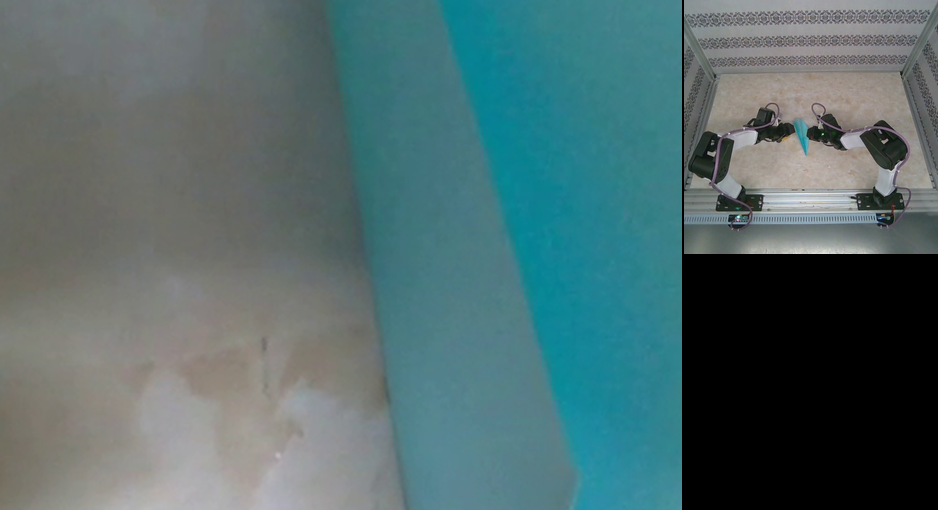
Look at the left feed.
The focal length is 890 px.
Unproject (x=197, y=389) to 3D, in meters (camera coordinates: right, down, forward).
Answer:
(-0.019, 0.018, 0.119)

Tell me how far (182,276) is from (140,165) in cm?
1.5

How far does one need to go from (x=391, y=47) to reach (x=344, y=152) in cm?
2.1

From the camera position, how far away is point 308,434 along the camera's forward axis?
5.20 inches

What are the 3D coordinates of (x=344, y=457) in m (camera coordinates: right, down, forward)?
(0.001, 0.031, 0.137)

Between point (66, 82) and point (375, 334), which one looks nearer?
point (66, 82)

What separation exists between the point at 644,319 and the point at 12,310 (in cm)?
7.3

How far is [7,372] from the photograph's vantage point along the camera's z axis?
10.4 centimetres

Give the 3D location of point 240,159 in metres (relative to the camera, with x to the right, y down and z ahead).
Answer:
(-0.013, -0.012, 0.120)

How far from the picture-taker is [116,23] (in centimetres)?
10.8

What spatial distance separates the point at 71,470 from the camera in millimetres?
110

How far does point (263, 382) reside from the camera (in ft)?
0.41

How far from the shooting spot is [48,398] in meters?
0.11

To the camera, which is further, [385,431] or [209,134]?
[385,431]

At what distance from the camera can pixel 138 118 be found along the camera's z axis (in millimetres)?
110

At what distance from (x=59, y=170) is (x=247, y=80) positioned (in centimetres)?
2.7

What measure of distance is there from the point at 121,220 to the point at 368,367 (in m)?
0.05

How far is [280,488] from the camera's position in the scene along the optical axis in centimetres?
13.0

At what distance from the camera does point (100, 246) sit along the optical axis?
0.359ft

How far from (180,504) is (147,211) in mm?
39

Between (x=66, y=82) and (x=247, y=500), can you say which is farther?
(x=247, y=500)
